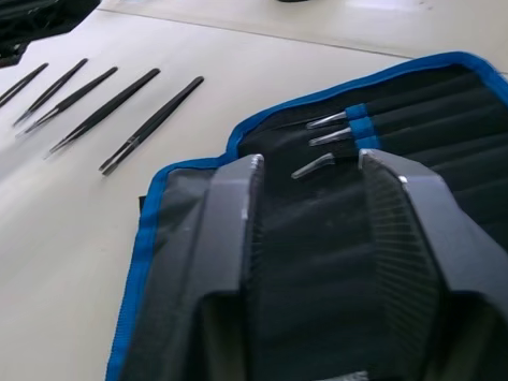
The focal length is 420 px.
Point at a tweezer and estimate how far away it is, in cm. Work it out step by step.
Pixel: (159, 117)
Edge pixels: (102, 173), (200, 76)
Size in pixels = sqrt((200 - 102)^2 + (173 - 76)^2) = 138 px
Actual size: about 11.7 cm
Distance = focal length * actual size / size in pixels = 420 * 11.7 / 138 = 35.6 cm
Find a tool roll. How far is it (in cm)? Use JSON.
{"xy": [311, 303], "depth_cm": 18.0}
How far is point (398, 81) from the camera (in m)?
0.264
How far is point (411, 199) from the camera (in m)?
0.071
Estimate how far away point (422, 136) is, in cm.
22.3
